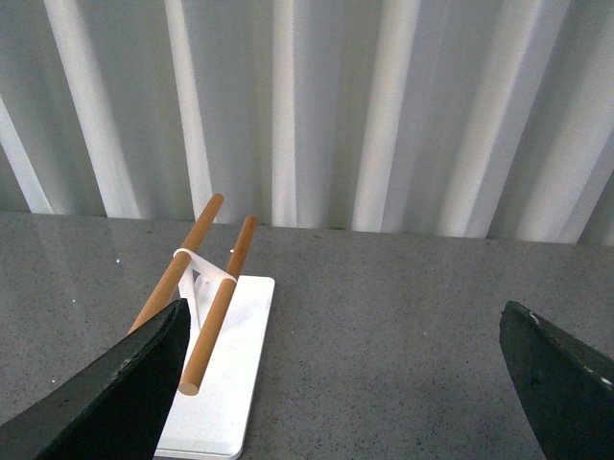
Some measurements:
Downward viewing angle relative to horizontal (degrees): 30
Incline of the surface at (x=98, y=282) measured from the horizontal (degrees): 0
